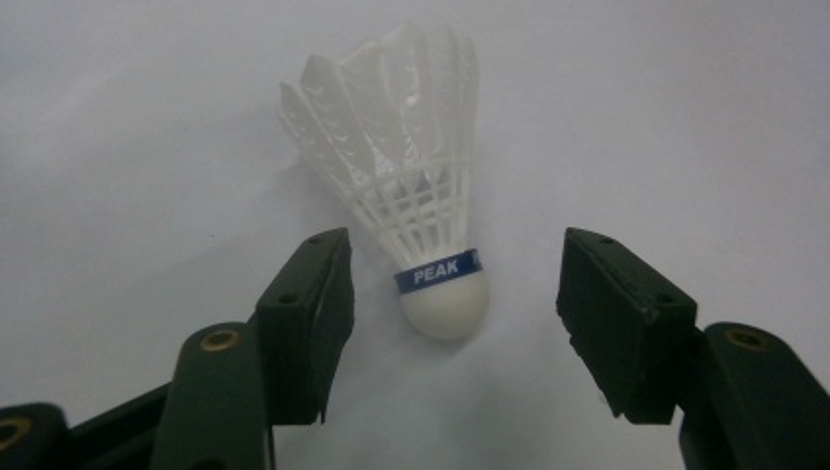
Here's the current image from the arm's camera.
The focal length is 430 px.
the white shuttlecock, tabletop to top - 2.1 in.
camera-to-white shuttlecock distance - 4.2 in.
